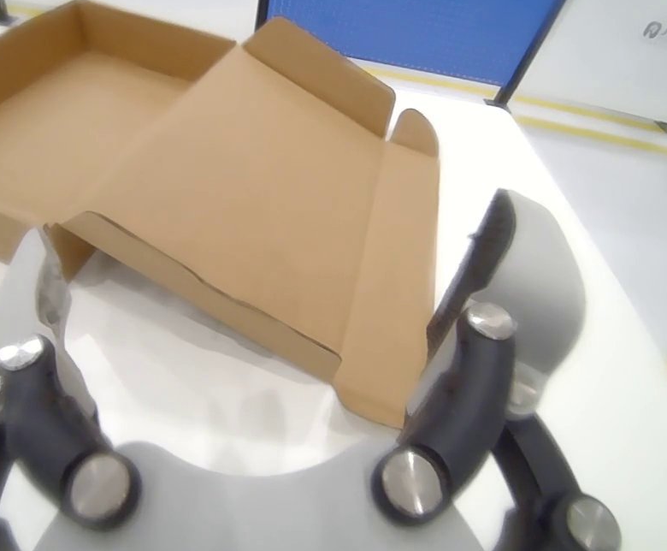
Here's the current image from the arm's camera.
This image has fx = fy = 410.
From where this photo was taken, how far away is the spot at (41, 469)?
Roughly 6.4 centimetres.
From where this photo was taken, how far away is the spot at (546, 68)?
Roughly 245.2 centimetres.
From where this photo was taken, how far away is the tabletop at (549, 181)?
Roughly 52.7 centimetres.
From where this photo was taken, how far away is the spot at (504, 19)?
Roughly 216.6 centimetres.
